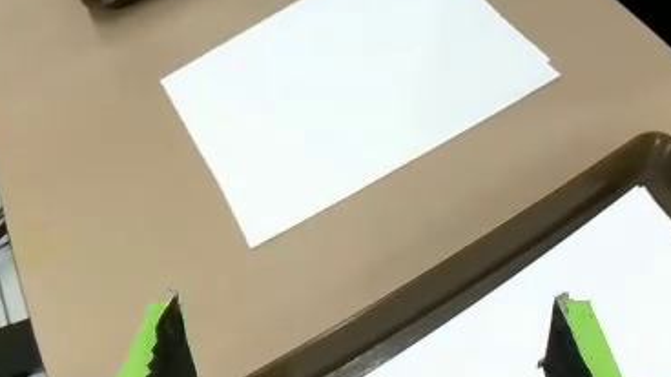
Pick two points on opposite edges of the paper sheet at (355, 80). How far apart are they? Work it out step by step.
True size ~ 29.4 cm
Edges: (208, 163), (490, 6)
Size in the image = sqrt((490 - 208)**2 + (163 - 6)**2) = 323 px
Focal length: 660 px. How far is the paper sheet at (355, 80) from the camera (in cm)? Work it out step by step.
Depth = focal length * true size / size in the image = 660 * 29.4 / 323 = 60.1 cm
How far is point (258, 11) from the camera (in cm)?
64.6
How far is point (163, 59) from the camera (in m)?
0.629
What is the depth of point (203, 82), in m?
0.603
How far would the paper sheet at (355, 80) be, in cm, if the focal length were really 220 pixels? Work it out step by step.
Depth = focal length * true size / size in the image = 220 * 29.4 / 323 = 20.0 cm
